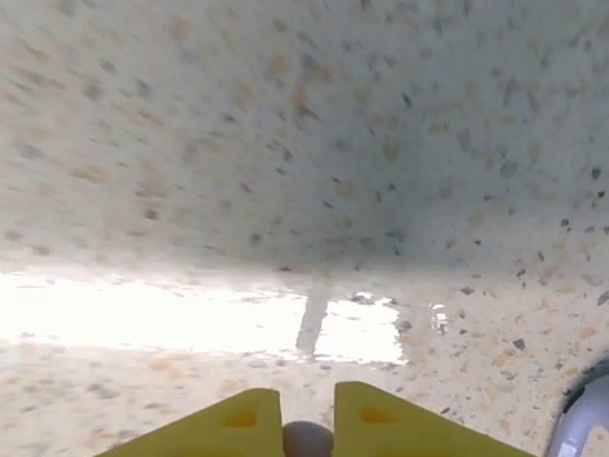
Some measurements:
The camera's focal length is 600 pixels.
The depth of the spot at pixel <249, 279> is 13 centimetres.
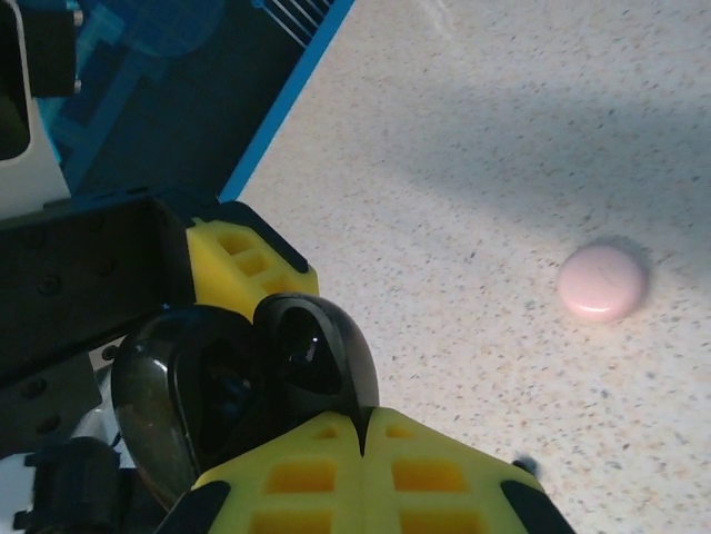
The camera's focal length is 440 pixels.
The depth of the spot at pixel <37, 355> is 13 centimetres.
